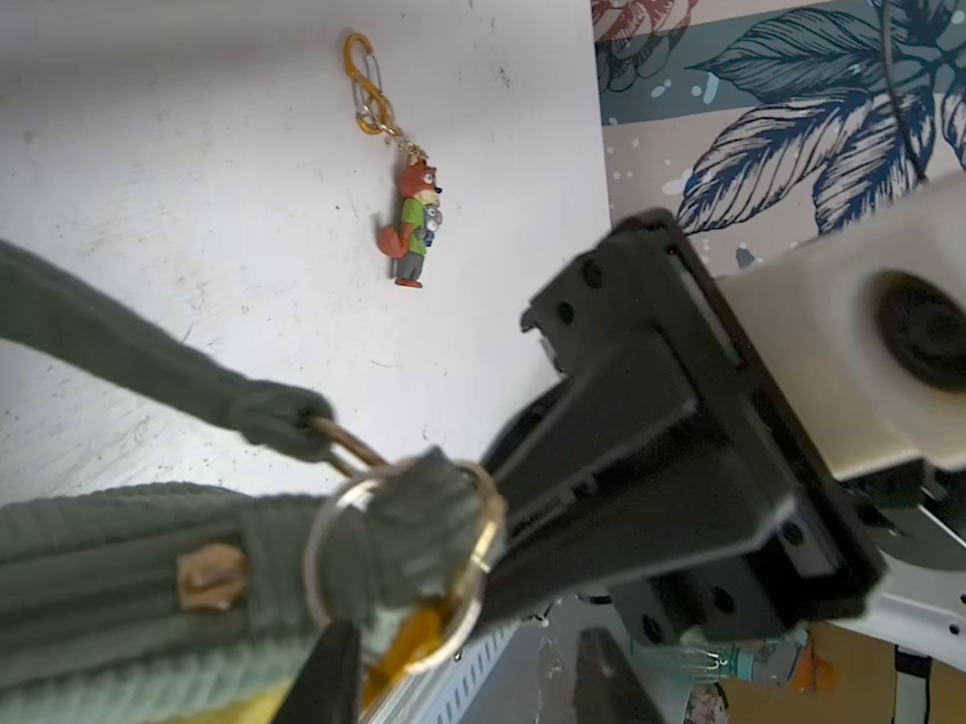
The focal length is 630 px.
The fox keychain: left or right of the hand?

Left.

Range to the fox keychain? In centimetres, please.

38.5 cm.

